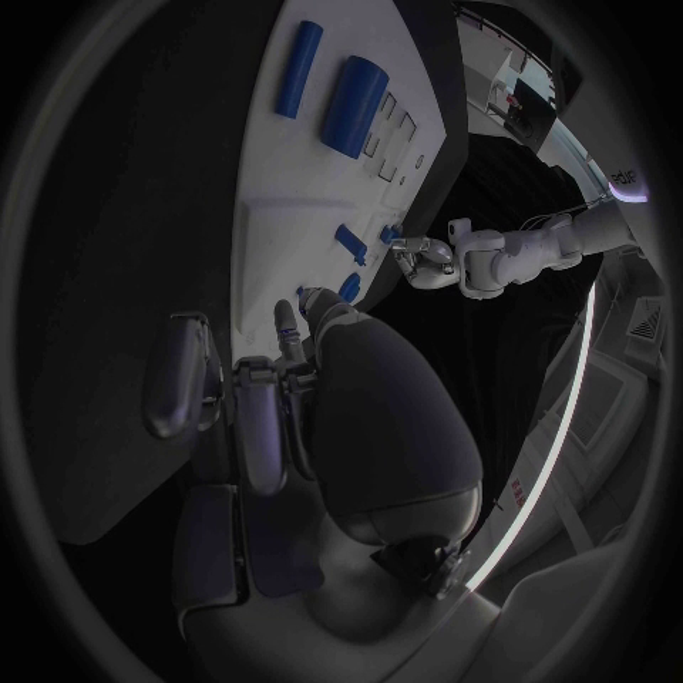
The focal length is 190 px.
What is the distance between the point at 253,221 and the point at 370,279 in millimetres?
386

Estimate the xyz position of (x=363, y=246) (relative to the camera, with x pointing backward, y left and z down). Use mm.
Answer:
(-196, -29, -81)

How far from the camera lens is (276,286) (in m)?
0.179

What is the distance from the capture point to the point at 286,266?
6.81 inches

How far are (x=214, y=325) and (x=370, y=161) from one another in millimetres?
207

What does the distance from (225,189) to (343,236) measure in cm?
13.0

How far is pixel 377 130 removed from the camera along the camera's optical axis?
0.452 feet

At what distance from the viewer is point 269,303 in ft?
0.610

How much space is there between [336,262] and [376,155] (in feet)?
0.396

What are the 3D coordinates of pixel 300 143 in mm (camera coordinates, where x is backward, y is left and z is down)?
(-111, 26, -117)

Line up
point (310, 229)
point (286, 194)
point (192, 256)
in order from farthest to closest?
point (310, 229)
point (286, 194)
point (192, 256)

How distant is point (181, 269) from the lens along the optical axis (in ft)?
0.344

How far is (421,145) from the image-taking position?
0.222 metres

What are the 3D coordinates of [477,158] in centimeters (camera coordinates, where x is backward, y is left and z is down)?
(-86.8, -95.5, -99.3)

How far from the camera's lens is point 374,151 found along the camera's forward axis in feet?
0.506

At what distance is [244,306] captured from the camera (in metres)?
0.156

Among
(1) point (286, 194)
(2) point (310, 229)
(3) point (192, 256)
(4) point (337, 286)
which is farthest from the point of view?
(4) point (337, 286)

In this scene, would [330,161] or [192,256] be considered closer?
[192,256]

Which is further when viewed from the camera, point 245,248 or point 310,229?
point 310,229

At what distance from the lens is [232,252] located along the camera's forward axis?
0.134 m

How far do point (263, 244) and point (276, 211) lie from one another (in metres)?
0.023

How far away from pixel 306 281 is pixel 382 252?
256mm

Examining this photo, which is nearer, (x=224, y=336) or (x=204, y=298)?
(x=204, y=298)
